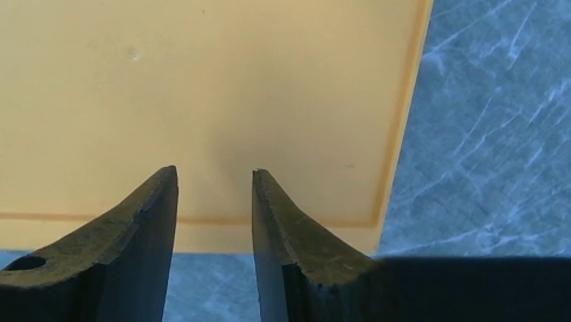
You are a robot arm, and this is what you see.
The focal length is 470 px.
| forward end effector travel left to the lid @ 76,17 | 51 mm. |
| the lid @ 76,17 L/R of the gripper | Left. |
